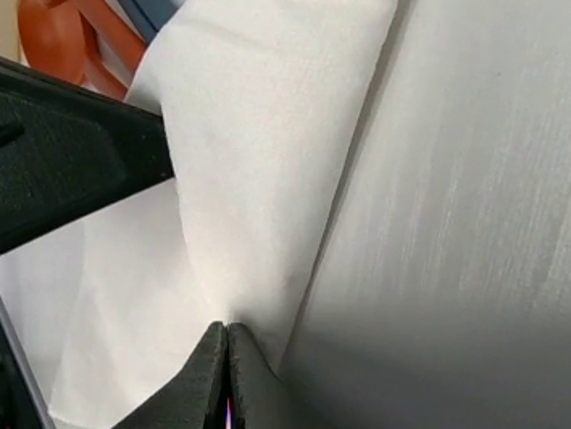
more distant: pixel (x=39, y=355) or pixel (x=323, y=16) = pixel (x=39, y=355)
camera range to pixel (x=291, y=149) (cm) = 11.8
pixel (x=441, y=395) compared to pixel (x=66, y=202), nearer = pixel (x=441, y=395)
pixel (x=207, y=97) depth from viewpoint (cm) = 13.5
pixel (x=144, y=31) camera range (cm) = 17.4
